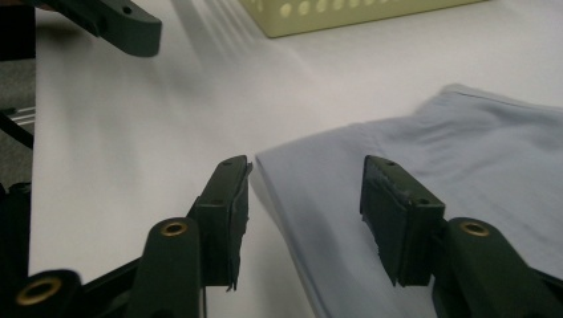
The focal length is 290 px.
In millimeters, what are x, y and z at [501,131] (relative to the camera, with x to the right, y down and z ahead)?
(137, -17, 178)

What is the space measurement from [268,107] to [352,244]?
0.308ft

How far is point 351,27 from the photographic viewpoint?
0.245 metres

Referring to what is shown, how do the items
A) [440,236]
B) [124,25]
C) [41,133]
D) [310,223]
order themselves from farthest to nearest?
[41,133], [310,223], [124,25], [440,236]

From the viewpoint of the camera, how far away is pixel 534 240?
0.135 metres

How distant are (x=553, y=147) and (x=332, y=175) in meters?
0.140

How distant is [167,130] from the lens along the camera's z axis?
0.528ft

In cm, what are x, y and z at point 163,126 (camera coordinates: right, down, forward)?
(-6.6, -1.8, 16.3)

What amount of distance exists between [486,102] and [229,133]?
0.569 feet

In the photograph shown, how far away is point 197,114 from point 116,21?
0.067m

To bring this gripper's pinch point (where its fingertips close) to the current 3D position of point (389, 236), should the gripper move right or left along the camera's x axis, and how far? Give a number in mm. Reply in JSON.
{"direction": "right", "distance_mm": 20}

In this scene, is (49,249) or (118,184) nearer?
(49,249)

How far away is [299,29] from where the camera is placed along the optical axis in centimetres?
22.7

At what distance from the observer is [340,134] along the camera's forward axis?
16.8 centimetres

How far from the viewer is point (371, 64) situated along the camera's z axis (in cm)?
21.4

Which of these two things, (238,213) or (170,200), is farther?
(170,200)

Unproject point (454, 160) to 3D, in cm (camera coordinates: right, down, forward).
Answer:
(9.7, 0.1, 16.1)

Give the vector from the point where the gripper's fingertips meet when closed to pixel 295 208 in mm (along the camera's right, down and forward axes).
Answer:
(-2, 17, 24)

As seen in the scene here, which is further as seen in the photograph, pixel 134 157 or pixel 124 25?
pixel 134 157

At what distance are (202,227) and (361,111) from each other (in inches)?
5.46

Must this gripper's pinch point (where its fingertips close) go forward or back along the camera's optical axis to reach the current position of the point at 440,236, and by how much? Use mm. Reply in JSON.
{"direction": "back", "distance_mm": 45}

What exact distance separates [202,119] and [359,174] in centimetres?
9.3

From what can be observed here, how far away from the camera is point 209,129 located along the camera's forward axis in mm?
163

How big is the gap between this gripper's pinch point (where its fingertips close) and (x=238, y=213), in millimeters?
40

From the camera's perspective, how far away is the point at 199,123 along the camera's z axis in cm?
16.5

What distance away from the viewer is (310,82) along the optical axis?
0.640 ft

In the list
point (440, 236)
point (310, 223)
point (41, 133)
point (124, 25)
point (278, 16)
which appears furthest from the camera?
point (278, 16)
